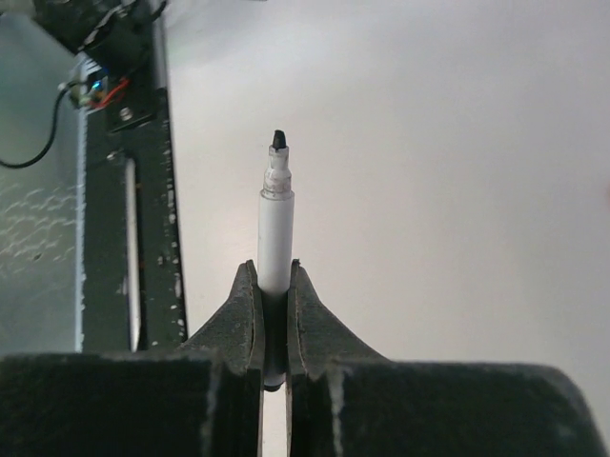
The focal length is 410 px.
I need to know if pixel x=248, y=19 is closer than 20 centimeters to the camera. no
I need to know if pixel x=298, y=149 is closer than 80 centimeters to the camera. yes
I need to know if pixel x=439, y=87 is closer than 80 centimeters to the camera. yes
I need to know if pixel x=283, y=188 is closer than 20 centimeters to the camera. yes
